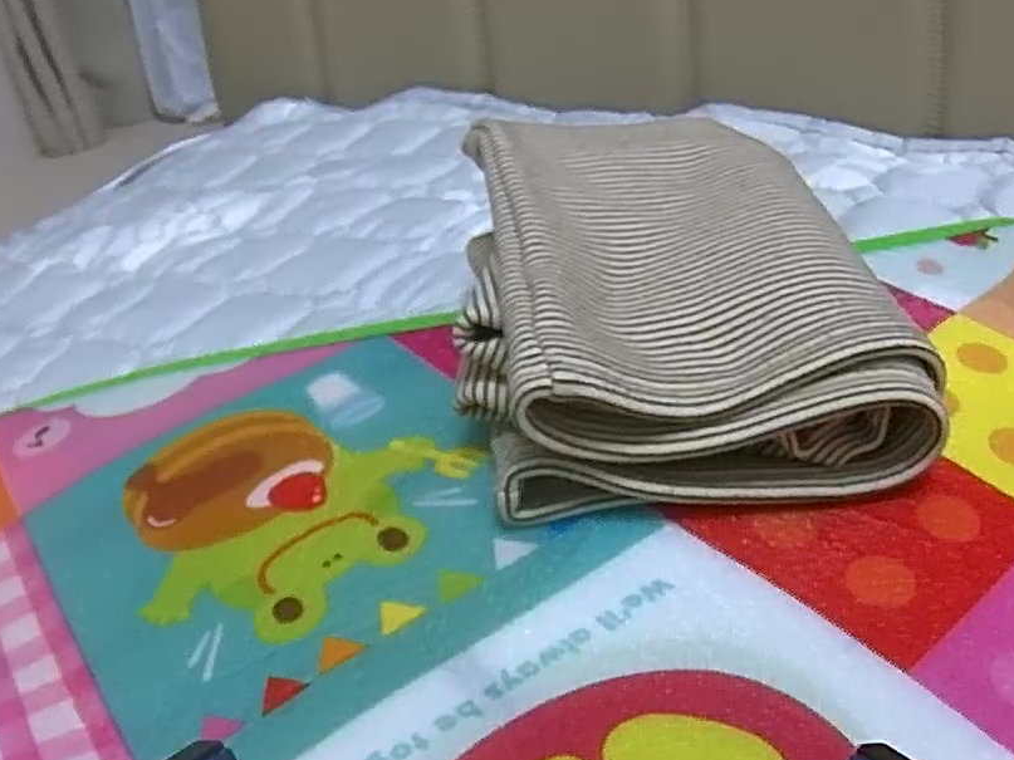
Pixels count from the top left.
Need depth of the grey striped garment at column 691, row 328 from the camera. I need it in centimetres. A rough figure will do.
32

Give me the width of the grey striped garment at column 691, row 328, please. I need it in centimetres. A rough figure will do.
16

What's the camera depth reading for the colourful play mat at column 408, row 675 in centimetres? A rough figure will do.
27

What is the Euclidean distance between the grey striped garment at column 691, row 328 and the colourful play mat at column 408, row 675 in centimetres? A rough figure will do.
15

